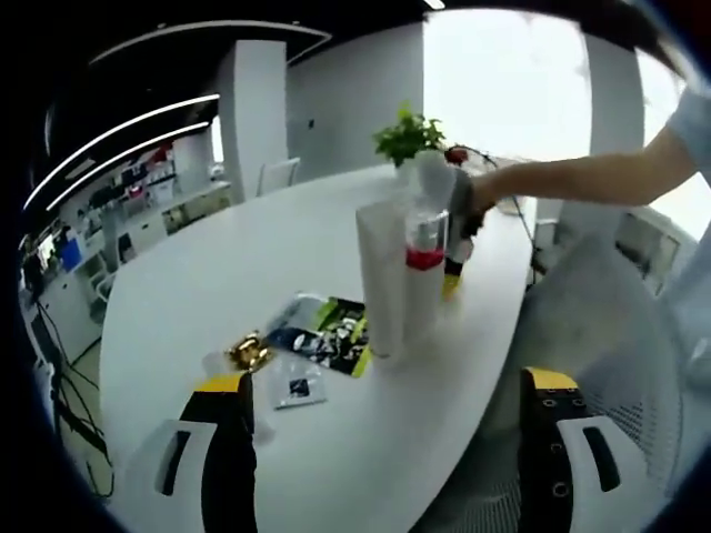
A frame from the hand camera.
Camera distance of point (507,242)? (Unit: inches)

20.7 inches

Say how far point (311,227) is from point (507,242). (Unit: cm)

51.8 centimetres

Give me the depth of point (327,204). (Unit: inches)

31.6 inches

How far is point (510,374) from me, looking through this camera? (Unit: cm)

23.9 centimetres

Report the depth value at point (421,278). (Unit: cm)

21.7 centimetres

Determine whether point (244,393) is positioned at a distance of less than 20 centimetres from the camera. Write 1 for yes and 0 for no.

1

